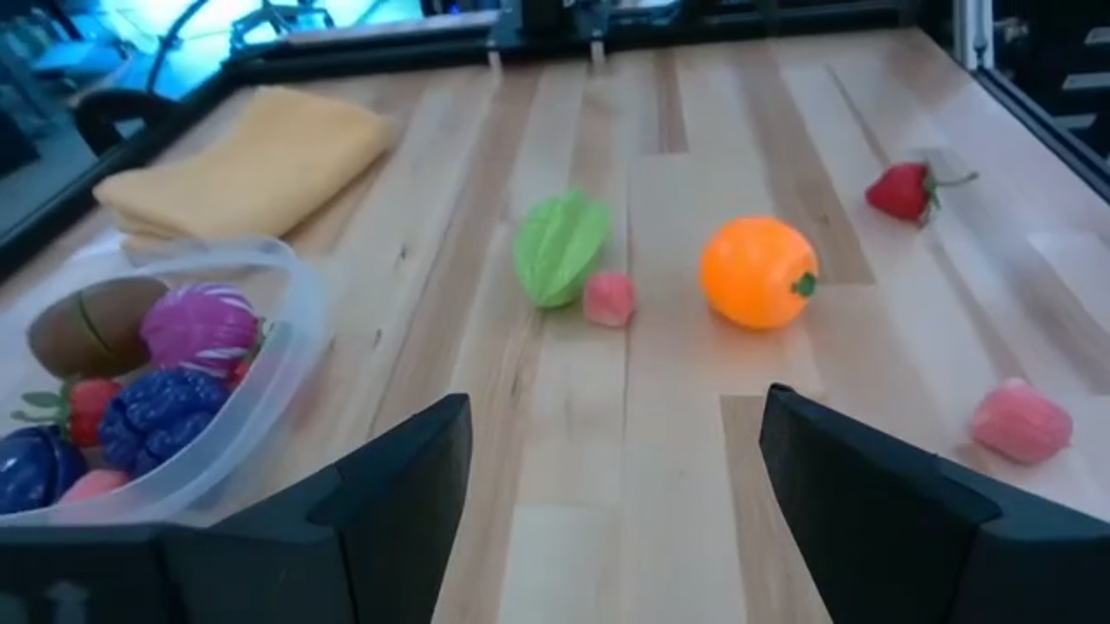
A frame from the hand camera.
Which side of the image would the striped purple produce move toward on its way to the orange at pixel (757,257), the left or the right? Return JSON.
=> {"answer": "right"}
Is the orange at pixel (757,257) narrow enough to fit between fingers with a 3.9cm opening? Return JSON.
=> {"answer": false}
